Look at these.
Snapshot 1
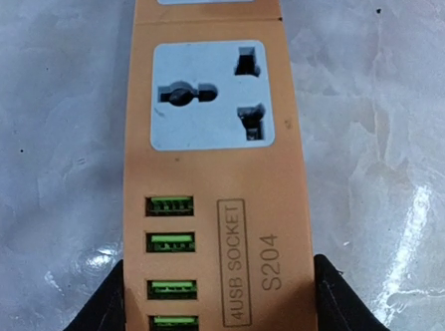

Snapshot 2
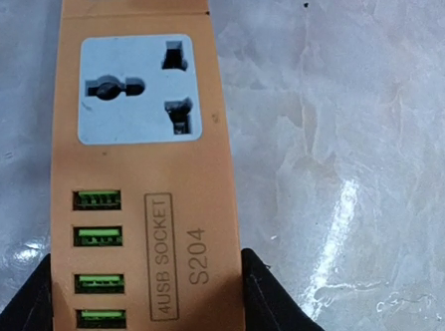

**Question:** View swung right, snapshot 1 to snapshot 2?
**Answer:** yes

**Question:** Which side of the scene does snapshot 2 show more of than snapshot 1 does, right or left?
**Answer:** right

